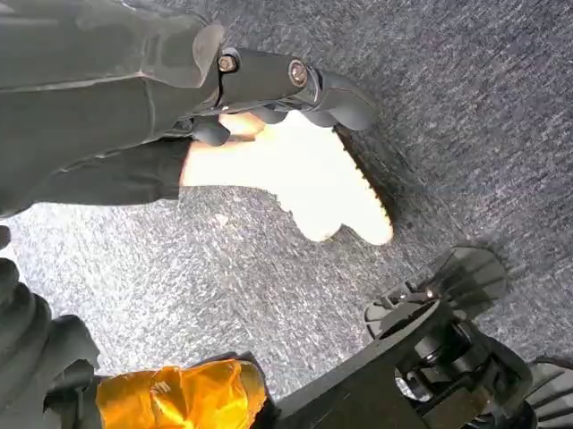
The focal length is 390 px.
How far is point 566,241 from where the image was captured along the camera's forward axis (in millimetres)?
522

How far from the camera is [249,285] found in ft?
2.72

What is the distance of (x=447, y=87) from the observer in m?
0.58

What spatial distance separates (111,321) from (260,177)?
0.82 meters

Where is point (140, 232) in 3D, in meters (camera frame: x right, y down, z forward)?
(-0.387, 0.049, 1.011)

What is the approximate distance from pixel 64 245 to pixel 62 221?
0.08 meters

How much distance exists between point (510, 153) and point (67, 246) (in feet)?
4.02

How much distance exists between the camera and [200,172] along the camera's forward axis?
54.6 centimetres

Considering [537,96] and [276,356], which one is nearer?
[537,96]

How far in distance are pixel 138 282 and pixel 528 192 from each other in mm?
915

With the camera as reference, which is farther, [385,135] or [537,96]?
[385,135]

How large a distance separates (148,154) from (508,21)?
0.52 m

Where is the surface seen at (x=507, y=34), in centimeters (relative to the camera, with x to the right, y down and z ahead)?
(30.3, -24.8, 53.5)

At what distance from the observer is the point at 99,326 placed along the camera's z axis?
3.788 ft

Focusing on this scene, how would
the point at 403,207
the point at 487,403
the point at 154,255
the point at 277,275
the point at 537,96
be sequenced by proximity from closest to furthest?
1. the point at 487,403
2. the point at 537,96
3. the point at 403,207
4. the point at 277,275
5. the point at 154,255

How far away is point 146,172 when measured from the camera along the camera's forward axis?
1.705ft

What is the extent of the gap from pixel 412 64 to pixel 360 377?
1.796 ft

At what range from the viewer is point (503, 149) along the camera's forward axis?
0.55 meters

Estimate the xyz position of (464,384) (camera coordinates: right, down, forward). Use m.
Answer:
(0.094, 0.090, 0.202)

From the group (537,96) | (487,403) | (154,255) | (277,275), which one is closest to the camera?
(487,403)

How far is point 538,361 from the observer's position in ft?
1.81

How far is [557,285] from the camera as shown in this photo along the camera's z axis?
0.53m
